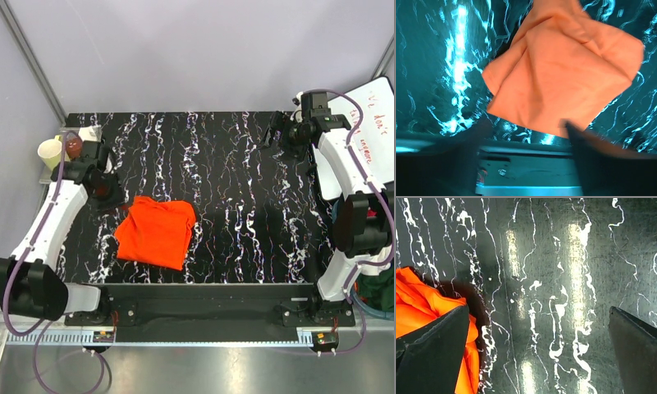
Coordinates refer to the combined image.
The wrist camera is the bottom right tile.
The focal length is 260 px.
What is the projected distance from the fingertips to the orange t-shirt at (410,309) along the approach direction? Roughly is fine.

18 cm.

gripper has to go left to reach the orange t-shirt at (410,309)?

Yes.

